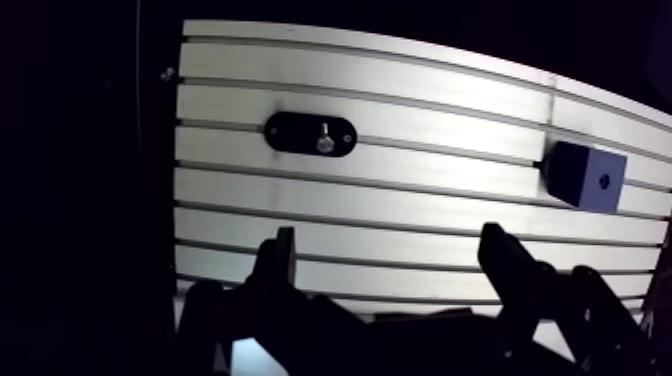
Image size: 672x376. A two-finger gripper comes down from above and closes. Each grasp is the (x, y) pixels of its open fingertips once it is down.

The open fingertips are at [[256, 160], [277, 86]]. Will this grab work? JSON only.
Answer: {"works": false, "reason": "slips"}

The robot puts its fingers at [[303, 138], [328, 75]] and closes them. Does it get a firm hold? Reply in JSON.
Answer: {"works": false, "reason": "finger_hits_object"}

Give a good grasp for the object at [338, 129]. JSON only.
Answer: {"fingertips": [[284, 168], [305, 93]]}

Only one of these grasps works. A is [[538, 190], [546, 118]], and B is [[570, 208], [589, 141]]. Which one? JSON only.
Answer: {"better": "B", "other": "misses"}

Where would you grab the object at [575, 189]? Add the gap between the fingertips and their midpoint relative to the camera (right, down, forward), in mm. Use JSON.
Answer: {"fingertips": [[578, 210], [591, 141]], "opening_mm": 90, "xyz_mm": [337, -20, 407]}

